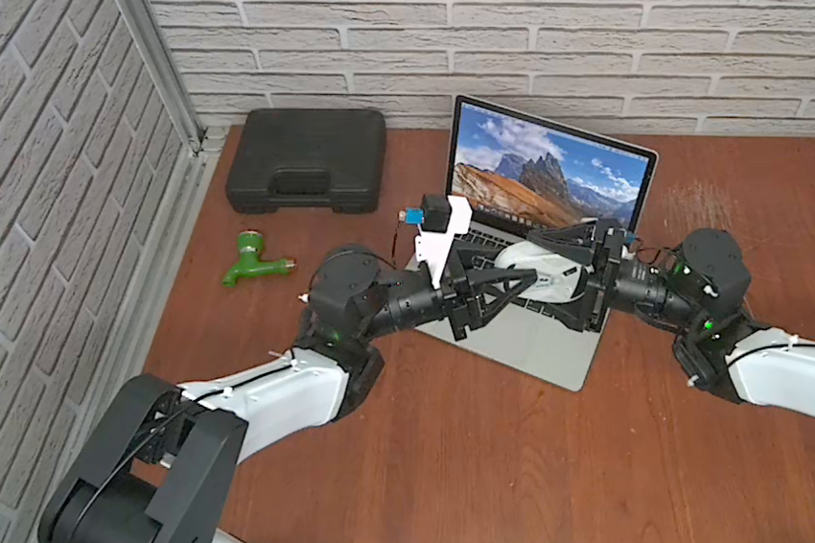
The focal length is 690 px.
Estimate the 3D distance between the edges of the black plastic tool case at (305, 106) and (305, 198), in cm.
17.5
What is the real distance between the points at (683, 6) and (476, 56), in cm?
33.5
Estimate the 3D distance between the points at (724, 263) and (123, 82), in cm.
89.4
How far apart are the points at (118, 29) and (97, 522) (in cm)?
80.4
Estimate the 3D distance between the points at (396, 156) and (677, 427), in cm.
63.5
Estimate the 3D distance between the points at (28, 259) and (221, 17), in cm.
46.0
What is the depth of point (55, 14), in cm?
87.7
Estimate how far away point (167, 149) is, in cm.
120.0
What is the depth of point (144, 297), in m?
1.070
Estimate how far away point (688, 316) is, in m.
0.724
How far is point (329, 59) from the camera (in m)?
1.149
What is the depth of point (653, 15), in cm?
108.6
